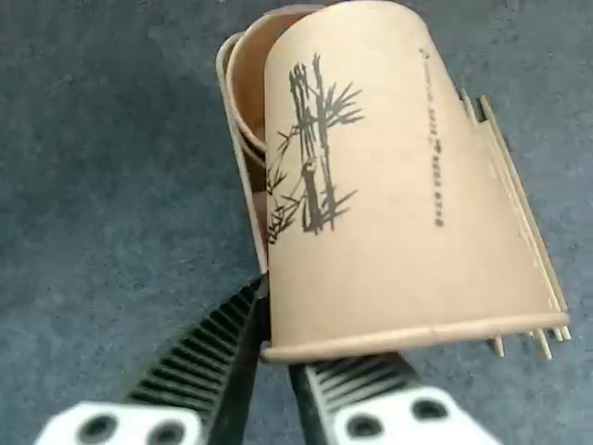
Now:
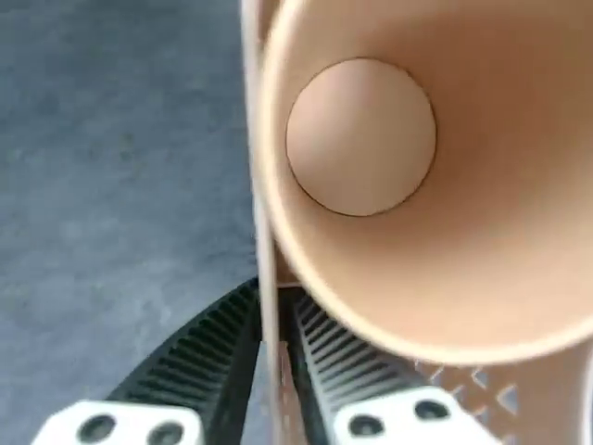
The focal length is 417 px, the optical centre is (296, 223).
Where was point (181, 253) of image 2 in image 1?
[80, 287]
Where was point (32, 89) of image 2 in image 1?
out of view
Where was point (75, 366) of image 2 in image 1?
out of view
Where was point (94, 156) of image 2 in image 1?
[7, 215]
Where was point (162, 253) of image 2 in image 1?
[63, 288]
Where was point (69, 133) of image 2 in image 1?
out of view
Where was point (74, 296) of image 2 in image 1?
out of view
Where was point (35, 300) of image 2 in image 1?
out of view
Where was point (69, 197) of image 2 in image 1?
out of view
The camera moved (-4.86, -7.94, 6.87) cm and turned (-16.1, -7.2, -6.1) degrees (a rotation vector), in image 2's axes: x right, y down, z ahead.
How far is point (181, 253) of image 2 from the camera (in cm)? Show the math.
In image 1: (80, 287)
Lens distortion: small
Corrected for the turn = (80, 287) rotated by (16.1, 7.2, 6.1) degrees = (143, 149)
Disparity in y = 149 − 253 = -104 px
Pixels from centre = 149 − 223 = -74 px
Depth = (focal length × move down − pixels from centre × move ahead) / disparity = (417 × (-7.94) − (-74) × 6.87) / (-104) = (-3310.98 − (-508.38)) / (-104) = -2802.6 / (-104) = 26.9 cm
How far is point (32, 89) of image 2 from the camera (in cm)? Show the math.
In image 1: out of view, so can't triangulate
Depth by eye ≈ 26.6 cm
